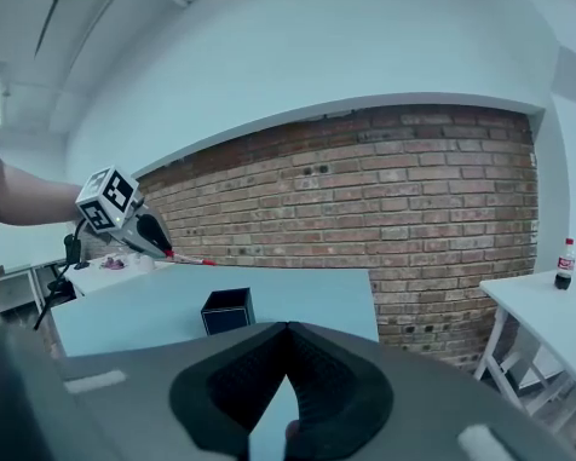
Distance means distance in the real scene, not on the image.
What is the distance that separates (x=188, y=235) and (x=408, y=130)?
1263 mm

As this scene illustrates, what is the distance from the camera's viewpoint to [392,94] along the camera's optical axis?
0.502m

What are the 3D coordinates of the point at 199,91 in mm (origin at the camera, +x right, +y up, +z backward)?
(-450, 709, -750)

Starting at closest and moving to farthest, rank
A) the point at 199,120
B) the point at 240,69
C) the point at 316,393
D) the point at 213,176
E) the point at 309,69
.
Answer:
1. the point at 316,393
2. the point at 309,69
3. the point at 240,69
4. the point at 199,120
5. the point at 213,176

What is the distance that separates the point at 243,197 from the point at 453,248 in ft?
3.163

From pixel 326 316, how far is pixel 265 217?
0.550 meters

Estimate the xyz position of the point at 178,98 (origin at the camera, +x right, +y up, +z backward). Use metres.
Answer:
(-0.604, 0.734, -0.802)

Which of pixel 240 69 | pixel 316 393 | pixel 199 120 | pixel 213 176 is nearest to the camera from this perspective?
pixel 316 393

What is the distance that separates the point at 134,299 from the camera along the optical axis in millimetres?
571

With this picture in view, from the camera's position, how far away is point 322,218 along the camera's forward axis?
0.768 meters

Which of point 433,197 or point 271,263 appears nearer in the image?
point 433,197

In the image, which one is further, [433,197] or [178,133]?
[178,133]

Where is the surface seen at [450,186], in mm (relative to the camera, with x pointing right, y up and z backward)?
(638, 175, -571)

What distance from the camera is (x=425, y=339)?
2.171 ft

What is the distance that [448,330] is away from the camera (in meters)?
0.619

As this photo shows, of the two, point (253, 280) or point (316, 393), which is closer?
point (316, 393)

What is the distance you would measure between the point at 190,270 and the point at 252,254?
0.376 m

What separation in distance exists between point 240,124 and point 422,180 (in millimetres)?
774

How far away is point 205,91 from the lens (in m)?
0.738

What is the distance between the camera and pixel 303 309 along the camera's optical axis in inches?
18.68

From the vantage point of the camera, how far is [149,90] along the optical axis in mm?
888

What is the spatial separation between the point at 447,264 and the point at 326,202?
0.576 meters

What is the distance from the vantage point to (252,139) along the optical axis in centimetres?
83.1
